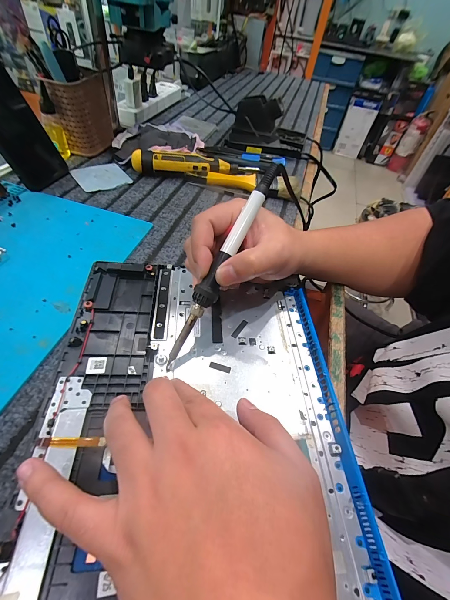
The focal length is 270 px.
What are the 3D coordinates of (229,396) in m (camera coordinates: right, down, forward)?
(0.004, 0.083, 0.233)

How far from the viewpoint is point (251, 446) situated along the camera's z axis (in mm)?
142

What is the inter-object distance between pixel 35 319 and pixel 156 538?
225mm

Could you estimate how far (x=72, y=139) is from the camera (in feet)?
1.552

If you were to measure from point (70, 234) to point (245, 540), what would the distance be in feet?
1.175

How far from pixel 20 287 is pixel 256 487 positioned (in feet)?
0.966

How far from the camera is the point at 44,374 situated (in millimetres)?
232

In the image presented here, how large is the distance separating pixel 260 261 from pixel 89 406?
17.8 centimetres

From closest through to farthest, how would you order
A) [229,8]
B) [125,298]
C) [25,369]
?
[25,369] → [125,298] → [229,8]

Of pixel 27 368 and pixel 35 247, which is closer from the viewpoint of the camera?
pixel 27 368

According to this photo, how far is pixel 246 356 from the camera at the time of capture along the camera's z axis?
0.853 feet

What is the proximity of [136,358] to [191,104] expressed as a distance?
789mm

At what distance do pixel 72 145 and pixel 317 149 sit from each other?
0.532 metres

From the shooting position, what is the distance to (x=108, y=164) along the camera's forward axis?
0.476 metres

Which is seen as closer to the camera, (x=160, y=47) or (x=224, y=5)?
(x=160, y=47)

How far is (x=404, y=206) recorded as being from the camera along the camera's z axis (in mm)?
1211

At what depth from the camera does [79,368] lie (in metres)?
0.235

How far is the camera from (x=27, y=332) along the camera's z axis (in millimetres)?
251

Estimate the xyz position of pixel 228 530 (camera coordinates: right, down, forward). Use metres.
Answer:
(0.001, 0.095, 0.113)

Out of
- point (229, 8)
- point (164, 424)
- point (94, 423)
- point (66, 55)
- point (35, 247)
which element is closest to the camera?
point (164, 424)

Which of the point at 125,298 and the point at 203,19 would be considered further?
the point at 203,19

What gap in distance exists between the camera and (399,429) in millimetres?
268

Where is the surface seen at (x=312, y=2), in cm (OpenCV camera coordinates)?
(50.6, -171.5, 157.1)
